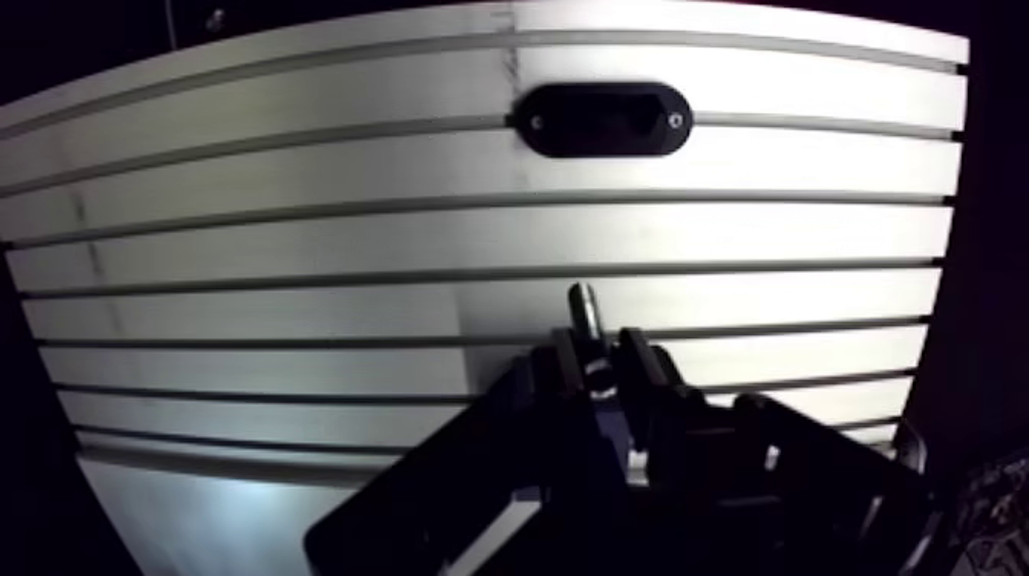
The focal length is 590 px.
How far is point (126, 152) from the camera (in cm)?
35.9
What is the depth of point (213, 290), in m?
0.404
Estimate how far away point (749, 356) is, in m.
0.400
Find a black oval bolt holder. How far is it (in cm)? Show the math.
Pixel: (601, 118)
Edge pixels: (600, 81), (600, 157)
Size in the image = 157 - 81 = 76 px
Physical size ~ 4.5 cm
Distance from the camera = focal length * physical size / size in the image = 590 * 4.5 / 76 = 34.9 cm
